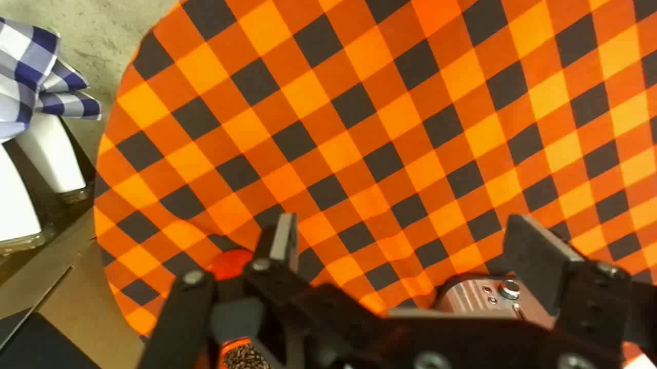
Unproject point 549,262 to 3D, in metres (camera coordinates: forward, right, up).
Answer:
(0.129, 0.075, -0.026)

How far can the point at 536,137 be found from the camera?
0.462 m

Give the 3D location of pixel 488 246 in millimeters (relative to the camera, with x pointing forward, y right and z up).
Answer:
(537, 227, -87)

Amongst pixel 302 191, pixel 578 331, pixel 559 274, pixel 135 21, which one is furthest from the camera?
pixel 135 21

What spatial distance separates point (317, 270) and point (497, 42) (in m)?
0.367

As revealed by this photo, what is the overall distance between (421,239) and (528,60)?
258mm

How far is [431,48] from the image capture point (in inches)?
16.13

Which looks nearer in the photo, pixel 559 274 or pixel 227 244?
pixel 559 274

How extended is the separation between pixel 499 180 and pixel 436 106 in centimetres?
13.7

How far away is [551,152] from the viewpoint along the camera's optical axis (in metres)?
0.472

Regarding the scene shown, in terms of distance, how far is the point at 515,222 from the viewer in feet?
0.498

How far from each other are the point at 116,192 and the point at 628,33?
0.622 meters

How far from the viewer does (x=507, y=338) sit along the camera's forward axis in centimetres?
9.0

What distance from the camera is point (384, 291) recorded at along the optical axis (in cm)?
56.9

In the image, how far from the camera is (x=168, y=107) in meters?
0.429

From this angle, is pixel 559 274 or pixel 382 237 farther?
pixel 382 237

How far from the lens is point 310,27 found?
0.396 metres

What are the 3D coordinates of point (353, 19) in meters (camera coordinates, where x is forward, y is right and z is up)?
(0.394, 0.025, 0.174)

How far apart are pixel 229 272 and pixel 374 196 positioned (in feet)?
0.688

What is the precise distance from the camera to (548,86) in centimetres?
43.3

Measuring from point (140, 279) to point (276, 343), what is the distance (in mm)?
504

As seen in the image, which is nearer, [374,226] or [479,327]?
[479,327]

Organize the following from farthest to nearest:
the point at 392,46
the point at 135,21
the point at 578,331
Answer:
the point at 135,21, the point at 392,46, the point at 578,331
